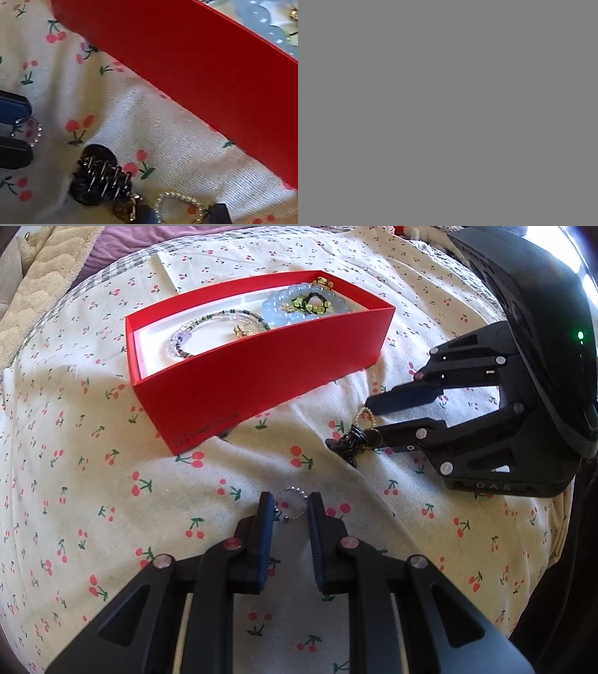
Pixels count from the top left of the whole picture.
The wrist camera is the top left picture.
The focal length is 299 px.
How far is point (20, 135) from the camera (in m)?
0.129
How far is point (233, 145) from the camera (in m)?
0.128
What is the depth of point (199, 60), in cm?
10.5
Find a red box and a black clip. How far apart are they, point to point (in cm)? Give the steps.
Red box: pixel (220, 69), depth ≈ 10.1 cm
Black clip: pixel (99, 180), depth ≈ 10.9 cm
Gap across the image ≈ 6.0 cm
Depth gap = 10.9 − 10.1 = 0.8 cm
Distance = √(gap across the image² + depth gap²) = √(6.0² + 0.8²) = 6.1 cm
